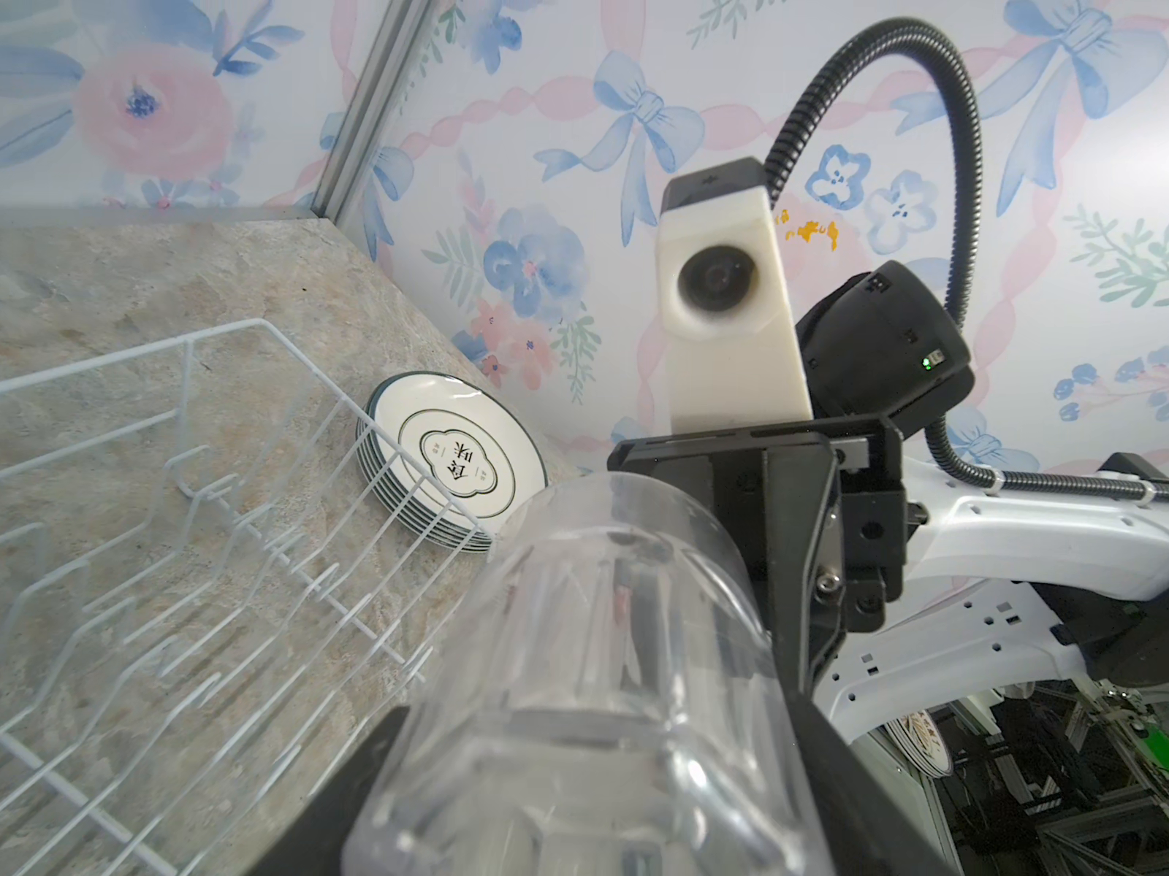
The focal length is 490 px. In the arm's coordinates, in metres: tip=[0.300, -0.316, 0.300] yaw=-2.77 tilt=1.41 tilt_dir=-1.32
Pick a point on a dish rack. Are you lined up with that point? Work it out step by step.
Dish rack: pixel (174, 609)
Going straight down, the gripper lands: below the image
Error right in the image ~ -0.101 m
Error up in the image ~ 0.132 m
Image right, in the arm's axes = (cos(yaw), sin(yaw)) = (cos(-2.77), sin(-2.77)) = (-0.932, -0.363)
Image up, in the arm's axes = (-sin(yaw), cos(yaw)) = (0.363, -0.932)
Move = error right * image right + error up * image up = -0.101 * (-0.932, -0.363) + 0.132 * (0.363, -0.932) = (0.142, -0.086) m
Goal = tip + move = (0.300, -0.316) + (0.142, -0.086) = (0.442, -0.402) m
Distance to move = sqrt(0.142**2 + (-0.086)**2) = 0.166 m
Lined up (within 0.02 m)? 0.166 >= 0.02, so no
